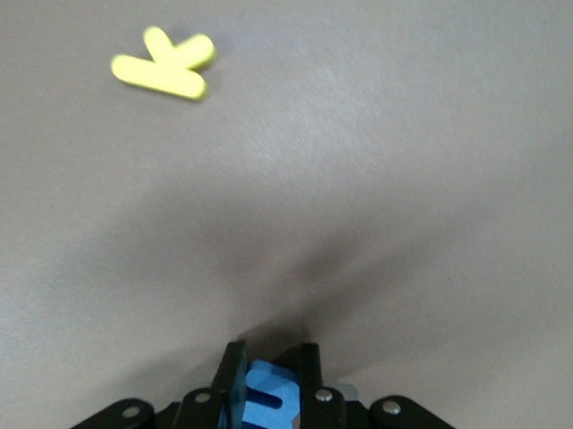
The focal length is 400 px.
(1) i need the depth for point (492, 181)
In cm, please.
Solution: 14.9 cm.
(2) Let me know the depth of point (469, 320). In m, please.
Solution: 0.154 m.
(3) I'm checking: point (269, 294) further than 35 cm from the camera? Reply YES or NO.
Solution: NO.
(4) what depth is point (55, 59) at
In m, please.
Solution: 0.151 m.
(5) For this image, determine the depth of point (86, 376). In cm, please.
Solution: 16.2 cm.
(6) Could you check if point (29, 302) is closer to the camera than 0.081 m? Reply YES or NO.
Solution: NO.
